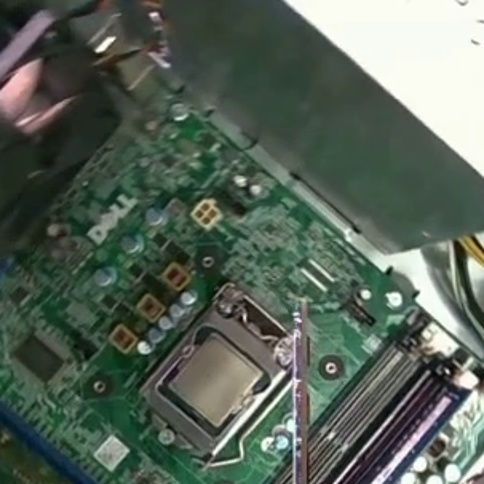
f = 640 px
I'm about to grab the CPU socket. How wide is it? About 6.7 centimeters.
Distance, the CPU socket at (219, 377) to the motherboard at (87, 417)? About 6.4 centimeters.
